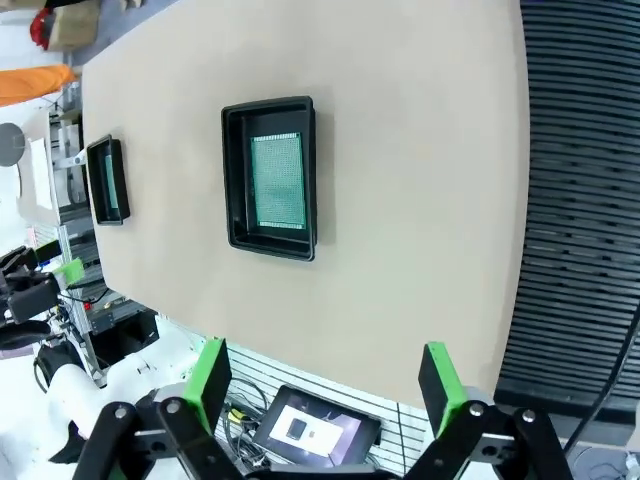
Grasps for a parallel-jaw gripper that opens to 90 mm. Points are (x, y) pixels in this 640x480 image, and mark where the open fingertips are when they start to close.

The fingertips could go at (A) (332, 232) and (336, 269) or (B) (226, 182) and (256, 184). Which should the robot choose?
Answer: B

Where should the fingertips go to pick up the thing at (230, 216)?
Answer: [[290, 230], [293, 264]]

